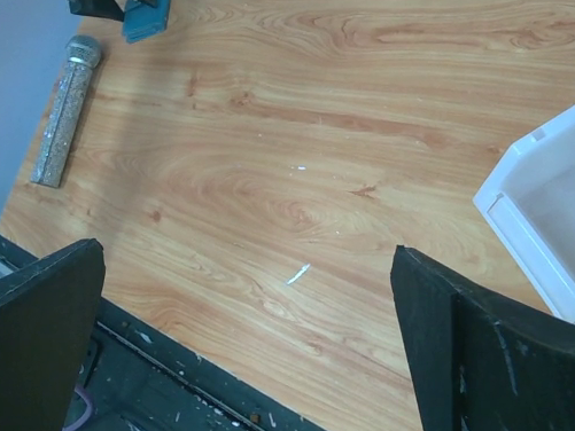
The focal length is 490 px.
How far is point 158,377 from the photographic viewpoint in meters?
0.519

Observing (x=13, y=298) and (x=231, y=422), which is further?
(x=231, y=422)

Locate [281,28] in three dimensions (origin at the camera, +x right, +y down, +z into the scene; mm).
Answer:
(-7, -214, 551)

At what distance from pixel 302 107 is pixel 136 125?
256 millimetres

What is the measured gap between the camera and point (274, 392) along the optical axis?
0.447m

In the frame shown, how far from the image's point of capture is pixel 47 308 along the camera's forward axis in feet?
0.361

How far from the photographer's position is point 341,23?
0.509 metres

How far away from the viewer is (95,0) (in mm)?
623

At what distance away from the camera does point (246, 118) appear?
1.787ft

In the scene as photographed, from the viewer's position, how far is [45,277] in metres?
0.110

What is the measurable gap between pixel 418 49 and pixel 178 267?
33.3cm

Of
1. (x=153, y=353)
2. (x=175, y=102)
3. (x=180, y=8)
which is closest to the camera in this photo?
(x=153, y=353)

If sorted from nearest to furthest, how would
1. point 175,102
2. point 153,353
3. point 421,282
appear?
point 421,282 < point 153,353 < point 175,102

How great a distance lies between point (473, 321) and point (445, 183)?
1.113 ft

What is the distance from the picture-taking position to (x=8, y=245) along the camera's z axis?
0.734 metres

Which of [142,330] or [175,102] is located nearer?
[142,330]

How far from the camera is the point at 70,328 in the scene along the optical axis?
0.403ft

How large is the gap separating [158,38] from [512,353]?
2.233 feet

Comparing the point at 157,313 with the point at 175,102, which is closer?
the point at 157,313

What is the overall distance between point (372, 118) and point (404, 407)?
0.822 ft

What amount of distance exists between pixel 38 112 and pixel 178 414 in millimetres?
598

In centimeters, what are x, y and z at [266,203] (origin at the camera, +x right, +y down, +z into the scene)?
(-2.2, -1.3, 50.1)

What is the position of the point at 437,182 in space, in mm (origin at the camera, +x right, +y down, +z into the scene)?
(125, -28, 417)
